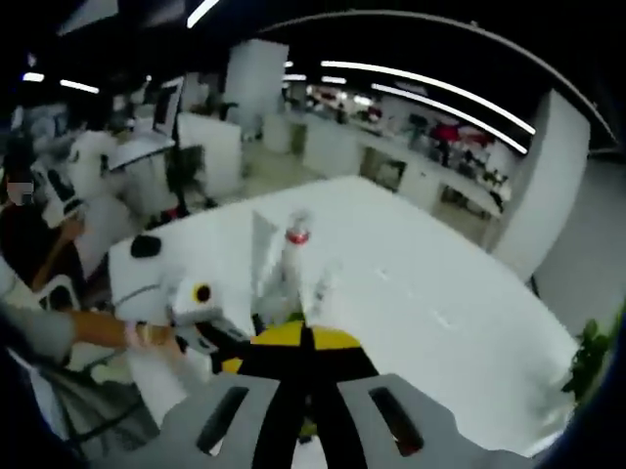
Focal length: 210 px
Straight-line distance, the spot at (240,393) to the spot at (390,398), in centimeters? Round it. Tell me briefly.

5 centimeters

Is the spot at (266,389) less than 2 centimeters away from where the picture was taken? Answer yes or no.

no

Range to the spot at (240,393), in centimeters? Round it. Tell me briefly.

Looks like 5 centimeters.

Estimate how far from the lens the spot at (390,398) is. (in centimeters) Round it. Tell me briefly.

Somewhere near 5 centimeters.

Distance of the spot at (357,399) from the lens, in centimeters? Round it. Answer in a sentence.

It's roughly 5 centimeters from the lens.

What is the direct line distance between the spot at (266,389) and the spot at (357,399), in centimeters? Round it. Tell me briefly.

Straight line: 3 centimeters.

